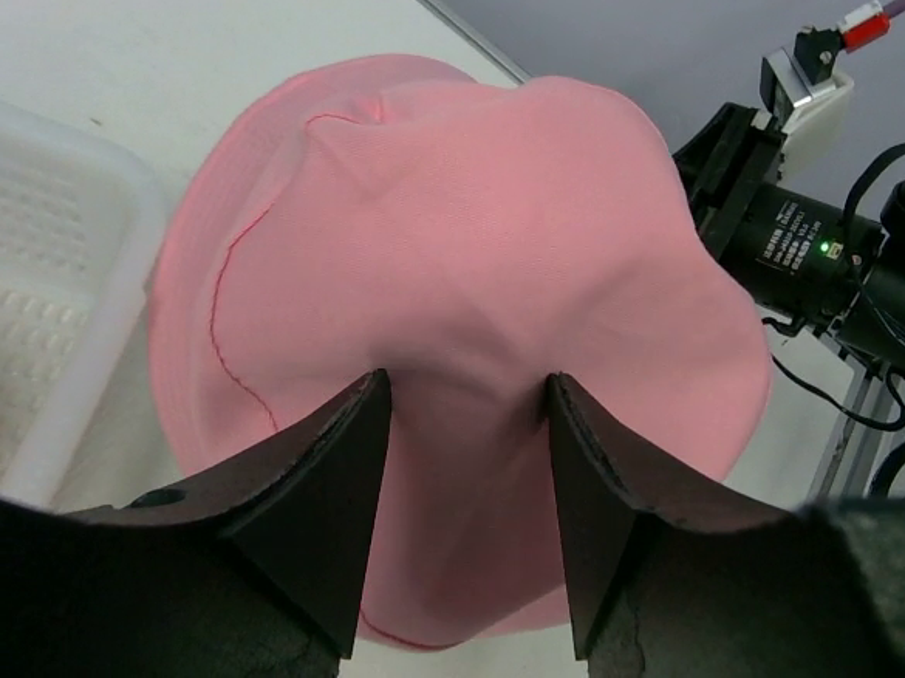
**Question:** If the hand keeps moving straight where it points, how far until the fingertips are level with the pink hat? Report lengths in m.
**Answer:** 0.03 metres

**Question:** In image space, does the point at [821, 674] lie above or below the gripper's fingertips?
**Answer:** below

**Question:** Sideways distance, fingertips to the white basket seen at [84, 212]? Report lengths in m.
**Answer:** left by 0.19 metres

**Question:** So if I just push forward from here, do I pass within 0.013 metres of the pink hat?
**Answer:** no

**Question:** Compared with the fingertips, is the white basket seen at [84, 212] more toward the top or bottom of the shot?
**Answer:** top

